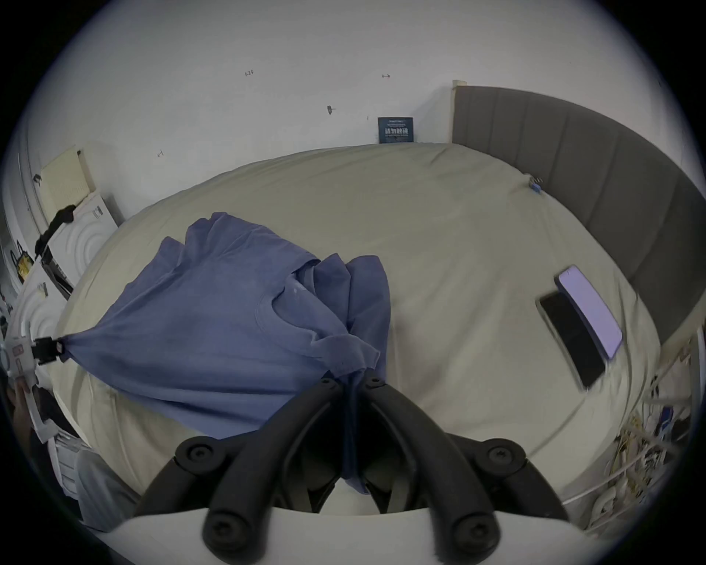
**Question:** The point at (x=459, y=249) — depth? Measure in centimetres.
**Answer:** Roughly 27.8 centimetres.

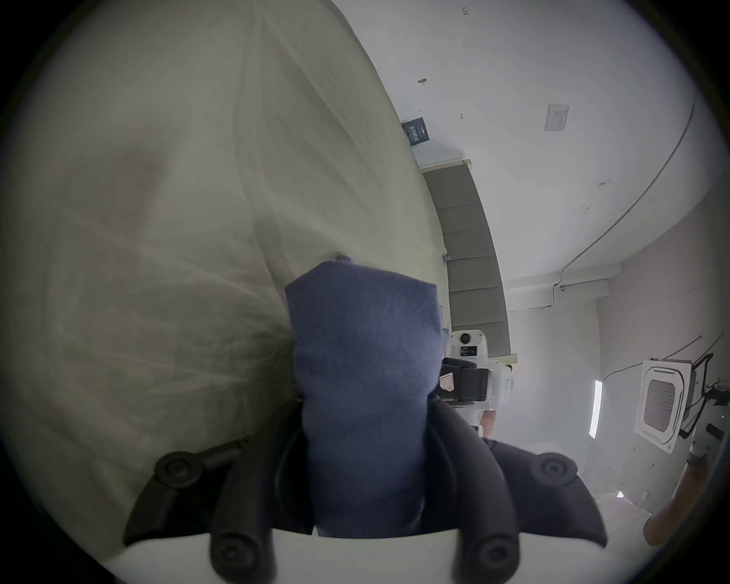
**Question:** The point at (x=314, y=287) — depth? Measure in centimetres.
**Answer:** Roughly 8.0 centimetres.

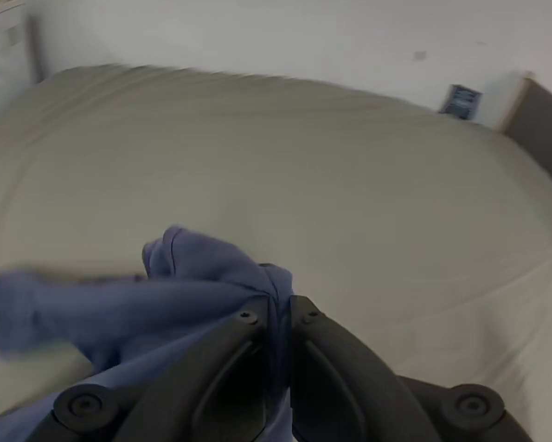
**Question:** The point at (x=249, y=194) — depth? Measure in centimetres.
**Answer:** Roughly 44.8 centimetres.

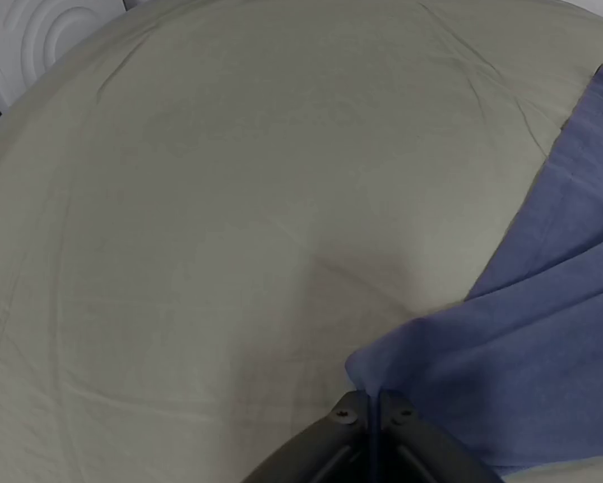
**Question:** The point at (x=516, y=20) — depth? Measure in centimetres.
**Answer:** Roughly 33.8 centimetres.

